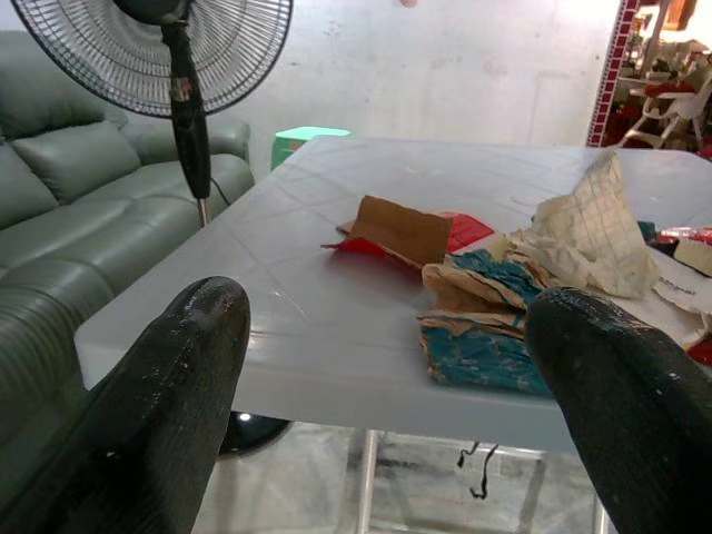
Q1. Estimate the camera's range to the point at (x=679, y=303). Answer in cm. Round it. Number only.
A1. 35

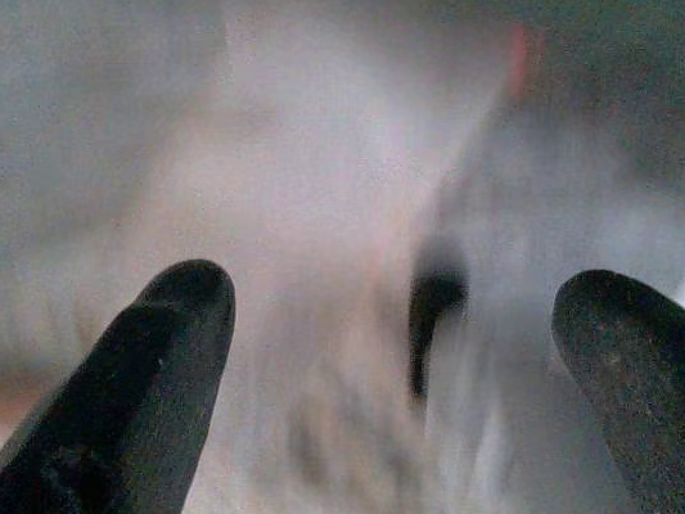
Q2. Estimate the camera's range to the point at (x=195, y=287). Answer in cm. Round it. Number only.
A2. 9

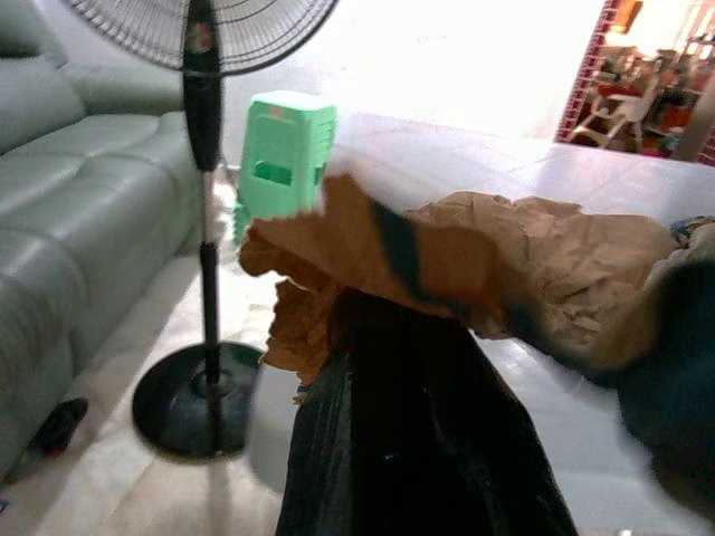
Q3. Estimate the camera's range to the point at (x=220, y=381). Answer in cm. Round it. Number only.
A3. 110

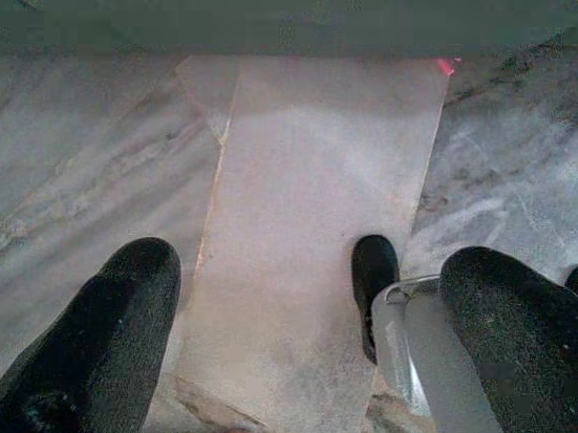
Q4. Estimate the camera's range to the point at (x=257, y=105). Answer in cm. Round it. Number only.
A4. 65

